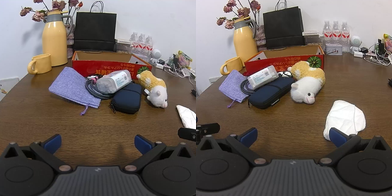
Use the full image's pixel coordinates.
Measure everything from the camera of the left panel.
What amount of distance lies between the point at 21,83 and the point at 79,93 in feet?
0.992

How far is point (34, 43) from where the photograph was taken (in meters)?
0.704

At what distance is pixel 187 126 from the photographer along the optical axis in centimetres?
22.0

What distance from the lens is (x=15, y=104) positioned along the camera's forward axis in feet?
0.893

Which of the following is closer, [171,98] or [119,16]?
[171,98]

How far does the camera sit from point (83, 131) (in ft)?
0.702

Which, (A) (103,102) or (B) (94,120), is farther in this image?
(A) (103,102)

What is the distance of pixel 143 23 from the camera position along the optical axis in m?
0.671

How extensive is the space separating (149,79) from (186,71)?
0.692 metres

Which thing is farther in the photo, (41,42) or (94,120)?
(41,42)

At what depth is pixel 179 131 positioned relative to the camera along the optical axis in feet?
0.499

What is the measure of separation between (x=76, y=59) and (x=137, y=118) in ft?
1.259

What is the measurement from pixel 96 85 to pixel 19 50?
2.760 feet

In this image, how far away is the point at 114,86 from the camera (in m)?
0.280

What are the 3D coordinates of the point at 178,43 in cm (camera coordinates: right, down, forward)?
(71.6, -51.8, 73.1)

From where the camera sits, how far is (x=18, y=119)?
22.1cm

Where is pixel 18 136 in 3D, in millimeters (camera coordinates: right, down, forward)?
(-169, 76, 183)
